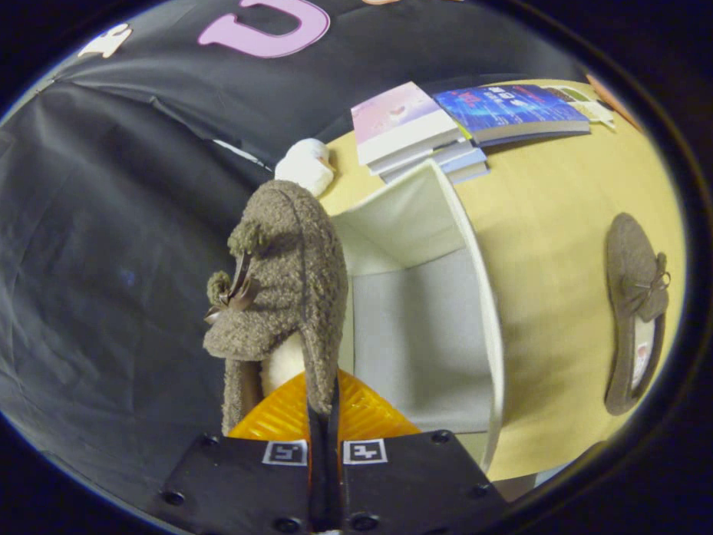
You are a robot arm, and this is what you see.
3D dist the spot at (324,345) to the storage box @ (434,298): 19.8 centimeters
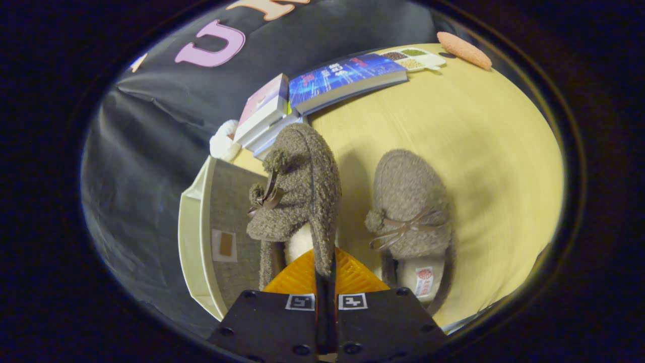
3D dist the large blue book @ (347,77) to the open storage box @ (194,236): 48.6 centimeters
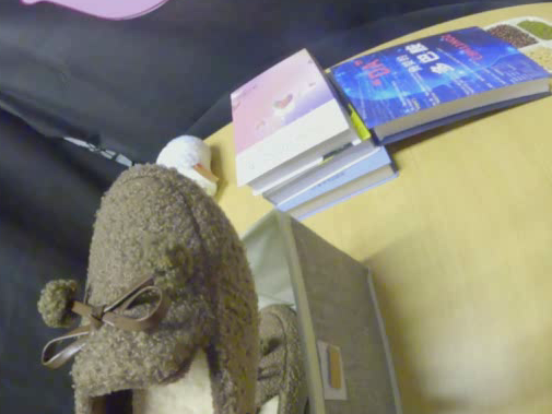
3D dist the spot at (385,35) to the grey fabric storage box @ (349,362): 74.6 centimeters
